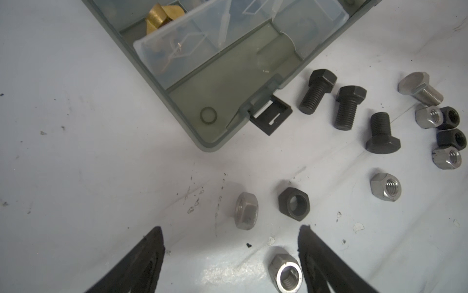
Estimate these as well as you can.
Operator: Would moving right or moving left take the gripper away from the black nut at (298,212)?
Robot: left
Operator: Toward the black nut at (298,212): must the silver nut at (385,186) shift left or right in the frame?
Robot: left
